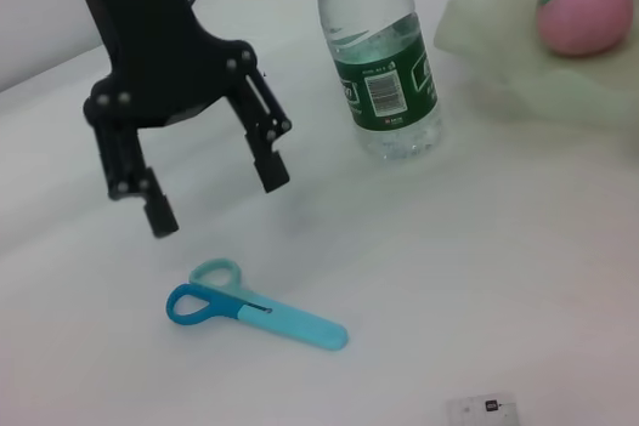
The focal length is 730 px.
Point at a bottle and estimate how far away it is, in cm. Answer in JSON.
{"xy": [373, 37], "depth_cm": 45.1}
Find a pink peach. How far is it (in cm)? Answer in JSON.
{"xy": [582, 7], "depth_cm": 50.0}
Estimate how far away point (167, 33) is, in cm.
36.7
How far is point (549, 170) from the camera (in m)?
0.448
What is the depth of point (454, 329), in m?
0.376
